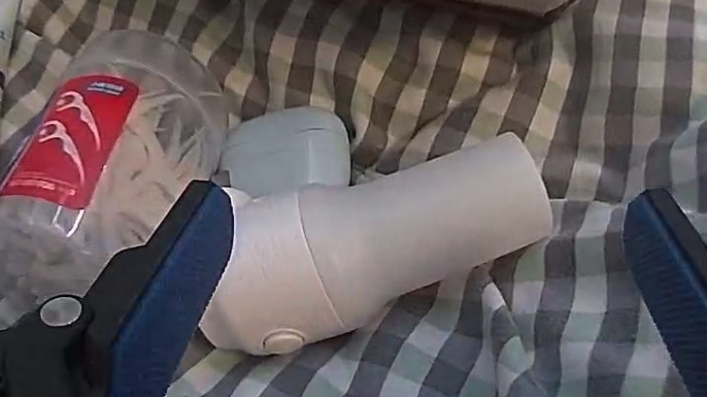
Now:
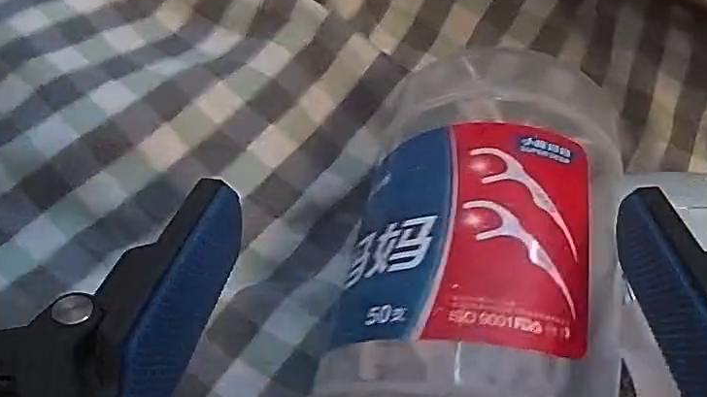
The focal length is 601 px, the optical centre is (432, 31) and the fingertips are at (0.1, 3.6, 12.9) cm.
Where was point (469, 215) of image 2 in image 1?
[42, 129]
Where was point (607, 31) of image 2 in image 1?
[243, 11]
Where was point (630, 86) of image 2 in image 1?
[256, 49]
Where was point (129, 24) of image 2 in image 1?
out of view
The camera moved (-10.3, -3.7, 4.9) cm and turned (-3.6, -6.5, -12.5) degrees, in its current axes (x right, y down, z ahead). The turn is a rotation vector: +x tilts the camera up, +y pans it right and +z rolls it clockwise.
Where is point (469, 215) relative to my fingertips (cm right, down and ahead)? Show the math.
Match in image 1: (42, 129)
Lens distortion: too large to triangulate
Depth ≈ 10.6 cm
Right of the camera ≈ 0.7 cm
Down from the camera ≈ 3.4 cm
From the fingertips = (right, down, depth) - fingertips = (0.7, 3.4, 10.6) - (0.1, 3.6, 12.9) = (0.6, -0.2, -2.3) cm
Between the fingers? yes
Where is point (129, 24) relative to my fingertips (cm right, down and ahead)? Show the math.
Match in image 1: out of view, so can't triangulate
Depth ≈ 15.5 cm
Right of the camera ≈ -8.6 cm
Down from the camera ≈ -0.2 cm
From the fingertips = (right, down, depth) - fingertips = (-8.6, -0.2, 15.5) - (0.1, 3.6, 12.9) = (-8.7, -3.8, 2.6) cm
Between the fingers? no
